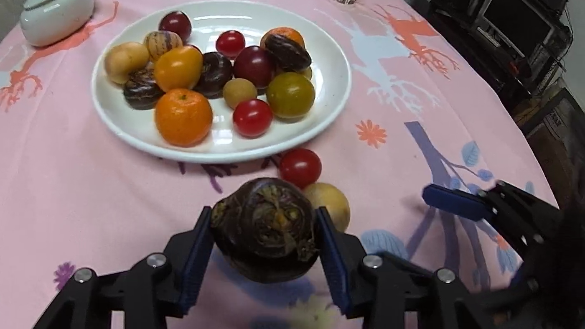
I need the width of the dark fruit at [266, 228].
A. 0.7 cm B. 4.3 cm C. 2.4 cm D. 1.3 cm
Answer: B
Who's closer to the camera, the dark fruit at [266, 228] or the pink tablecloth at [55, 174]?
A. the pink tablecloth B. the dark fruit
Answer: B
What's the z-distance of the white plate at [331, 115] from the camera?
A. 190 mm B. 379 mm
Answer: A
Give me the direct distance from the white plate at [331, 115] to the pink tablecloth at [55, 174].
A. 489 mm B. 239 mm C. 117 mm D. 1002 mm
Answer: B
